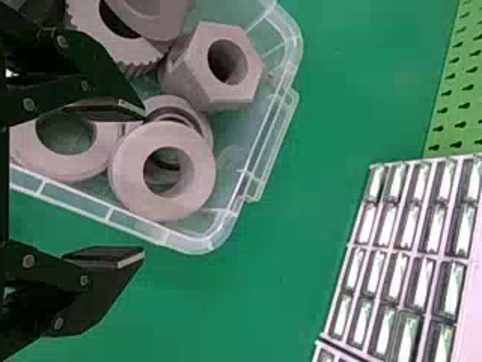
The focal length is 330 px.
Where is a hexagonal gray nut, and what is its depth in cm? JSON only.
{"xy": [220, 58], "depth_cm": 39.2}
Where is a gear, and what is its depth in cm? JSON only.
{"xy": [91, 18], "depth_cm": 32.4}
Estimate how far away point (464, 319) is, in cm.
39.9
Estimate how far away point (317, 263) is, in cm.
55.6
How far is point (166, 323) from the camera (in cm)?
40.8
